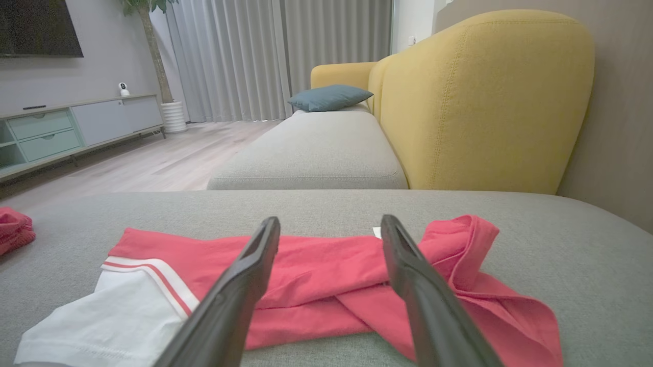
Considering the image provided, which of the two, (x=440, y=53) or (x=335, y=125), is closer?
(x=440, y=53)

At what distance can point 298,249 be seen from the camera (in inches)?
10.38

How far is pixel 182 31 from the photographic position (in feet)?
10.97

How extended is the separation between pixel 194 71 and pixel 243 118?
0.90 m

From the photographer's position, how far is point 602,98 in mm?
451

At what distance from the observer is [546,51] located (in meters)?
0.43

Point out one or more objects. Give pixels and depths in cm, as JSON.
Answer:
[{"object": "yellow backrest", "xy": [484, 96], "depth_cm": 47.0}, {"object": "grey seat", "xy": [316, 148], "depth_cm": 75.7}]

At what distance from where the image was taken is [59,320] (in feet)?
0.62

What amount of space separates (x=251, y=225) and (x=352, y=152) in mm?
454

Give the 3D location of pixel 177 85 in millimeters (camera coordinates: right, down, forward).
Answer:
(-2131, -1690, 3528)

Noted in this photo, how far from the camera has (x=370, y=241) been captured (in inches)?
10.60

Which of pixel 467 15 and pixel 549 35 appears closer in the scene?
pixel 549 35

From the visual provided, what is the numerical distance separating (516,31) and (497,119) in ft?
0.50

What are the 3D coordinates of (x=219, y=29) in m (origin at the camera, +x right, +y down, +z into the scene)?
(-1.428, -2.336, 3.284)

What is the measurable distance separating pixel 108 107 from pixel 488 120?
2.89m

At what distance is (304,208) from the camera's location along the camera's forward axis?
390mm

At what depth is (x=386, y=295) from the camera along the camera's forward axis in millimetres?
205

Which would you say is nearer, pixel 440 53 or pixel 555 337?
pixel 555 337
